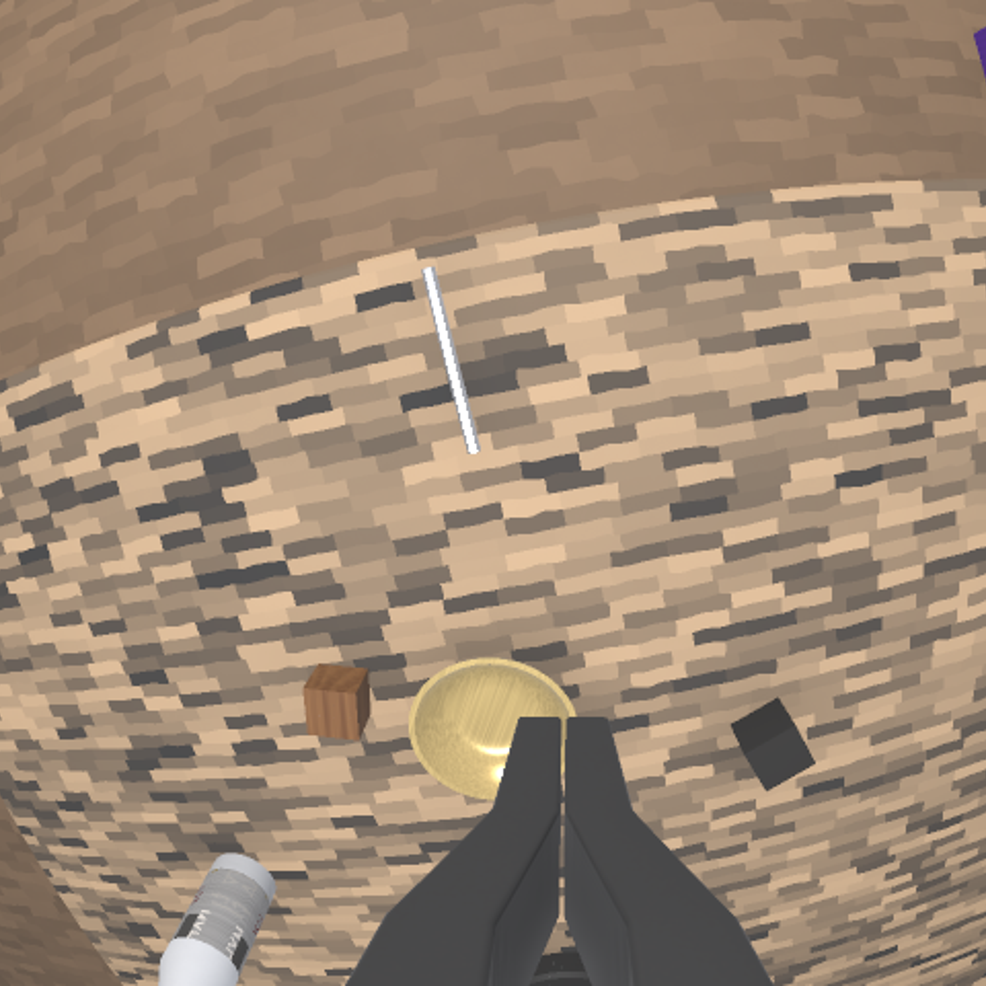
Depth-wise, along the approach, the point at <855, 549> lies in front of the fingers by 0.218 meters.
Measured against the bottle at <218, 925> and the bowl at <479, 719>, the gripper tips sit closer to the bowl.
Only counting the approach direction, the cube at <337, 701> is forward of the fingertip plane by 0.182 meters.
